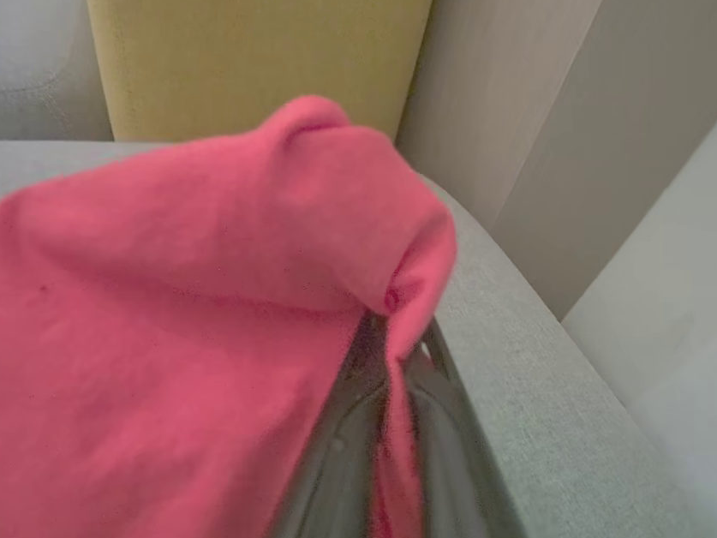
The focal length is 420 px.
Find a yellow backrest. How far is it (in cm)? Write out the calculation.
Location: (255, 26)
Endpoints: (94, 41), (422, 41)
Size in pixels = 422 - 94 = 328 px
Physical size ≈ 30.5 cm
Distance from the camera = focal length · physical size / size in pixels = 420 · 30.5 / 328 = 39.1 cm
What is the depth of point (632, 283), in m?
0.540
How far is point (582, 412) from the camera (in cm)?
22.9
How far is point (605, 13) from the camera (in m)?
0.295
